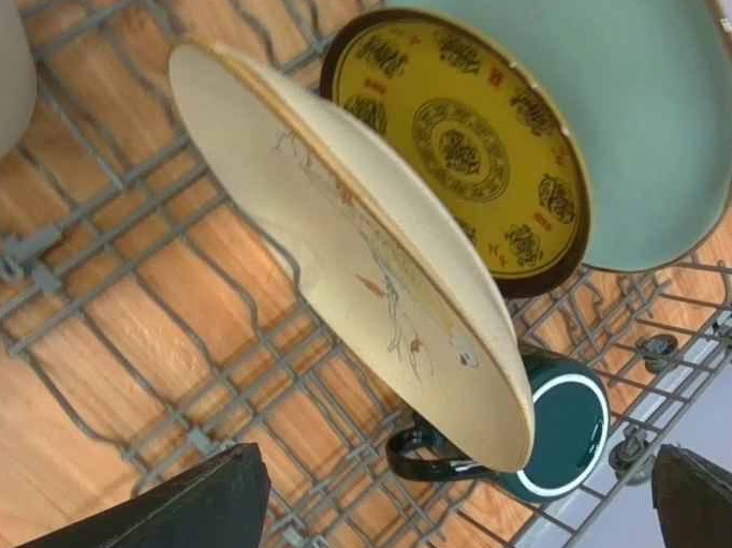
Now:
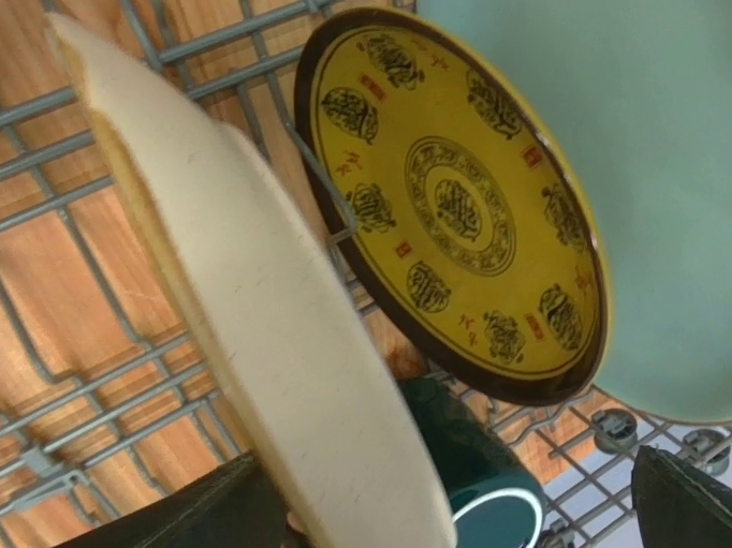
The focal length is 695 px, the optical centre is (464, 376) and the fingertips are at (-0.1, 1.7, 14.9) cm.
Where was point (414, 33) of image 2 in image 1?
[391, 22]
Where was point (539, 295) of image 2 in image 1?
[536, 191]
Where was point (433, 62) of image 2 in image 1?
[410, 42]
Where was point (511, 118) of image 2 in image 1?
[473, 55]
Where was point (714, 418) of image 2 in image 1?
[691, 248]
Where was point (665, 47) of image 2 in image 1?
out of view
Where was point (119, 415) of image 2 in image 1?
[249, 396]
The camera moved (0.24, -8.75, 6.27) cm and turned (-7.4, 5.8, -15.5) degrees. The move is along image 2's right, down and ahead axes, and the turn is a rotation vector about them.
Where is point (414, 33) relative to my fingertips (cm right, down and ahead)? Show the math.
In image 1: (391, 22)
Lens distortion: small
Without the rotation = (391, 22) rotated by (7.4, -5.8, 15.5) degrees = (431, -120)
Shift in y = -120 - 33 = -153 px
Pixels from centre = -120 - 376 = -496 px
Depth = (focal length × move down - pixels from centre × move ahead) / shift = (695 × (-8.75) - (-496) × 6.27) / (-153) = (-6081.25 - (-3109.92)) / (-153) = -2971.33 / (-153) = 19.4 cm
Right of the camera = (x - centre x) × depth / focal length = (414 - 464) × 19.4 / 695 = -1.4 cm
Down from the camera = (y - centre y) × depth / focal length = (33 - 376) × 19.4 / 695 = -9.6 cm
From the fingertips = (right, down, depth) - fingertips = (-1.4, -9.6, 19.4) - (-0.1, 1.7, 14.9) = (-1.3, -11.3, 4.5) cm
Between the fingers? no
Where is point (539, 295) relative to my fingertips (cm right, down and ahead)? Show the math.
In image 1: (536, 191)
Lens distortion: small
Without the rotation = (536, 191) rotated by (7.4, -5.8, 15.5) degrees = (528, 112)
Shift in y = 112 - 295 = -183 px
Pixels from centre = 112 - 376 = -264 px
Depth = (focal length × move down - pixels from centre × move ahead) / shift = (695 × (-8.75) - (-264) × 6.27) / (-183) = (-6081.25 - (-1655.28)) / (-183) = -4425.97 / (-183) = 24.2 cm
Right of the camera = (x - centre x) × depth / focal length = (539 - 464) × 24.2 / 695 = 2.6 cm
Down from the camera = (y - centre y) × depth / focal length = (295 - 376) × 24.2 / 695 = -2.8 cm
From the fingertips = (right, down, depth) - fingertips = (2.6, -2.8, 24.2) - (-0.1, 1.7, 14.9) = (2.7, -4.5, 9.3) cm
Between the fingers? no
